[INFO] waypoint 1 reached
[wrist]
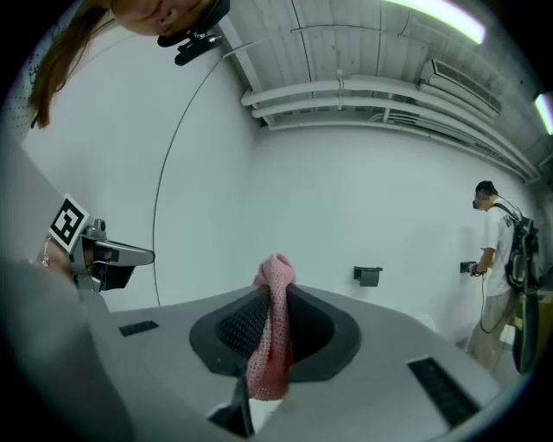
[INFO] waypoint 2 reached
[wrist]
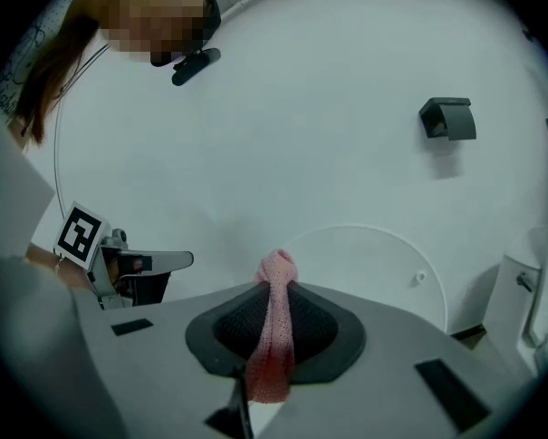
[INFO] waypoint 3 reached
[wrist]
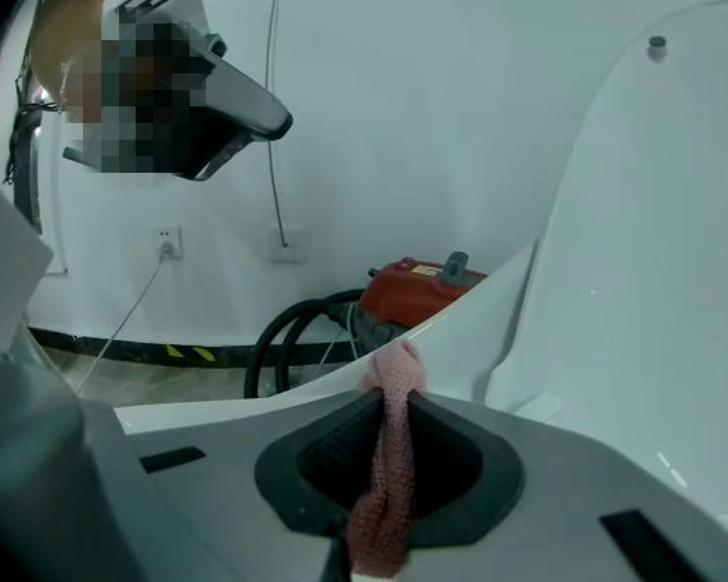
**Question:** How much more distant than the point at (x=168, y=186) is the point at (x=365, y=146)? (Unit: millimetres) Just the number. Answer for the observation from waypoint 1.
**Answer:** 456

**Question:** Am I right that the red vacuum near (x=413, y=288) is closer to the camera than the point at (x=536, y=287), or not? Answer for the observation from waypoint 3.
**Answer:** no

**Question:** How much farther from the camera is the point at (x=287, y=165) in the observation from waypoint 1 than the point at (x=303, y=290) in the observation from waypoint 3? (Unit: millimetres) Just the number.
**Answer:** 633

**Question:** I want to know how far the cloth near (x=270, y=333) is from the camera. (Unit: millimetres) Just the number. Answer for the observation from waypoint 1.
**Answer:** 82

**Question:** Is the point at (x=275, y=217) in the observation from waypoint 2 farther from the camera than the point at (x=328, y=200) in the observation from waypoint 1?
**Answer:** no

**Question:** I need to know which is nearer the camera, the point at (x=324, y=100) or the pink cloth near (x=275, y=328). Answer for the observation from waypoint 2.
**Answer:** pink cloth near (x=275, y=328)

